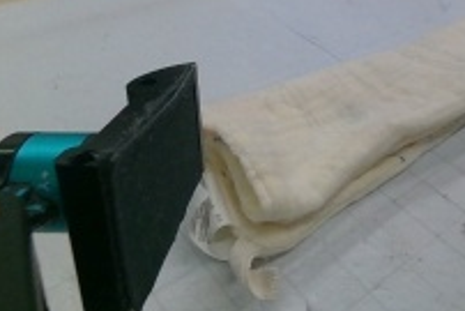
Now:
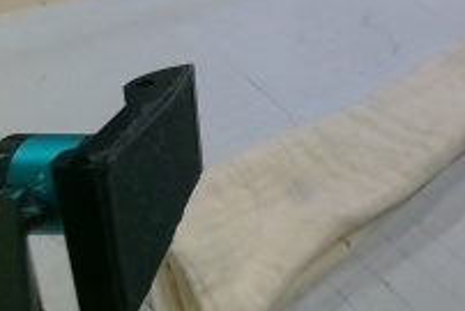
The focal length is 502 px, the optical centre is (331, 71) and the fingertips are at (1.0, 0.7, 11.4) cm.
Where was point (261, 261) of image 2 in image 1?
[315, 164]
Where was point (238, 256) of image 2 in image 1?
[291, 159]
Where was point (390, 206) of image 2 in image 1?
[444, 121]
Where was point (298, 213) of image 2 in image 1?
[350, 128]
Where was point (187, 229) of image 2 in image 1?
[241, 128]
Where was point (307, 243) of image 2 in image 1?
[360, 146]
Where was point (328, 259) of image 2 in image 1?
[382, 170]
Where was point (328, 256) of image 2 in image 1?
[382, 168]
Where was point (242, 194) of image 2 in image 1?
[294, 112]
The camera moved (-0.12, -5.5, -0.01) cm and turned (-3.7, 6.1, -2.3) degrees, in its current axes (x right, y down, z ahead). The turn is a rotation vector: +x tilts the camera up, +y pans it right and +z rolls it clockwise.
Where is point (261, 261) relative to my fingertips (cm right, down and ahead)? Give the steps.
Same point in image 1: (315, 164)
Lens distortion: small
With the camera's turn undone = (315, 164) rotated by (3.7, -6.1, 2.3) degrees = (258, 130)
Disparity in y = 130 - 261 = -131 px
Pixels from centre = 130 - 71 = 59 px
Depth = (focal length * move down - pixels from centre * move ahead) / disparity = (502 * (-5.5) - 59 * (-0.01)) / (-131) = (-2761 - (-0.59)) / (-131) = -2760.41 / (-131) = 21.1 cm
Right of the camera = (x - centre x) * depth / focal length = (261 - 331) * 21.1 / 502 = -2.9 cm
Down from the camera = (y - centre y) * depth / focal length = (261 - 71) * 21.1 / 502 = 8.0 cm
Offset = (right, down, depth) - fingertips = (-2.9, 8.0, 21.1) - (1.0, 0.7, 11.4) = (-3.9, 7.3, 9.7) cm
Would the fingertips close on that exact spot? no
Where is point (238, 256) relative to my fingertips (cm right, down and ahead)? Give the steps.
Same point in image 1: (291, 159)
Lens distortion: small
With the camera's turn undone = (291, 159) rotated by (3.7, -6.1, 2.3) degrees = (234, 124)
Disparity in y = 124 - 256 = -132 px
Pixels from centre = 124 - 71 = 53 px
Depth = (focal length * move down - pixels from centre * move ahead) / disparity = (502 * (-5.5) - 53 * (-0.01)) / (-132) = (-2761 - (-0.53)) / (-132) = -2760.47 / (-132) = 20.9 cm
Right of the camera = (x - centre x) * depth / focal length = (238 - 331) * 20.9 / 502 = -3.9 cm
Down from the camera = (y - centre y) * depth / focal length = (256 - 71) * 20.9 / 502 = 7.7 cm
Offset = (right, down, depth) - fingertips = (-3.9, 7.7, 20.9) - (1.0, 0.7, 11.4) = (-4.9, 7.0, 9.5) cm
Would the fingertips close on that exact spot? no
